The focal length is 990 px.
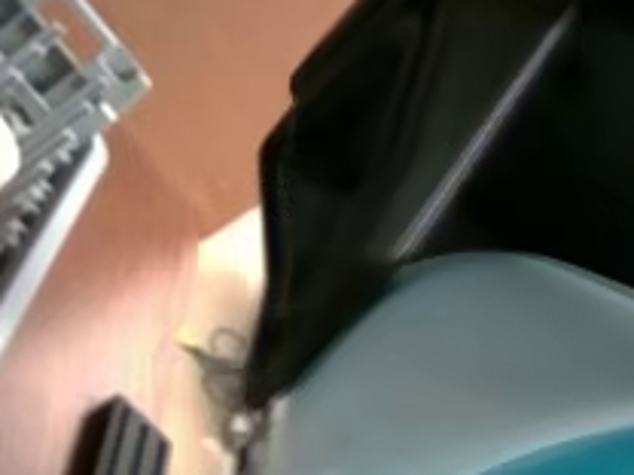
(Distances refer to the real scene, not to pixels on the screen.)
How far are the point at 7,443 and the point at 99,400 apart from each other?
112 millimetres

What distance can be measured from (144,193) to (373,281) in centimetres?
84.0

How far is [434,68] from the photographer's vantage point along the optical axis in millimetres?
149

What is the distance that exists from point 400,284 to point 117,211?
77.4 centimetres

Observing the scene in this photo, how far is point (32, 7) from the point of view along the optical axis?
782 mm

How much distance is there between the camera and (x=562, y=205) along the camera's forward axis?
17.6 centimetres

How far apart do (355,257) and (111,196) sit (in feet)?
2.569

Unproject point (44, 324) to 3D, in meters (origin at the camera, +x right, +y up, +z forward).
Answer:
(-0.196, -0.062, 0.708)

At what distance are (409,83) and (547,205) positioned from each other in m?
0.041

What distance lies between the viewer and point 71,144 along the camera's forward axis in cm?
78.3

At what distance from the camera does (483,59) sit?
0.153 meters

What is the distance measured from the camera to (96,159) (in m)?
0.821

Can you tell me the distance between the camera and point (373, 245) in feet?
0.447

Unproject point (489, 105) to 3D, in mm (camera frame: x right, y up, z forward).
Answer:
(26, 20, 150)

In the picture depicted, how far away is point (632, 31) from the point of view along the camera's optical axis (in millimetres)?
166

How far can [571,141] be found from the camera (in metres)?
0.173

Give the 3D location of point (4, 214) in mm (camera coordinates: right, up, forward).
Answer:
(-211, 15, 664)
